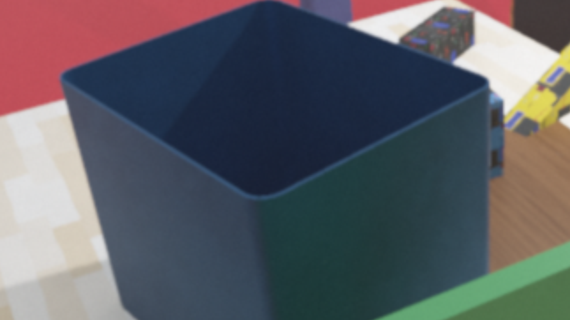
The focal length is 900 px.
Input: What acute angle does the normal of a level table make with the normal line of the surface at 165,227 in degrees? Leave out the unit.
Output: 90
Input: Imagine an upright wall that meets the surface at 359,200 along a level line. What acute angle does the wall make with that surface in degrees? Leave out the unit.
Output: 0
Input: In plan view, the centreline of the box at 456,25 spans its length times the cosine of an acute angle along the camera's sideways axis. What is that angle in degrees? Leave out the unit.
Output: 52
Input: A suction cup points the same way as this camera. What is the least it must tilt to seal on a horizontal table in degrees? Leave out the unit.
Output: 60
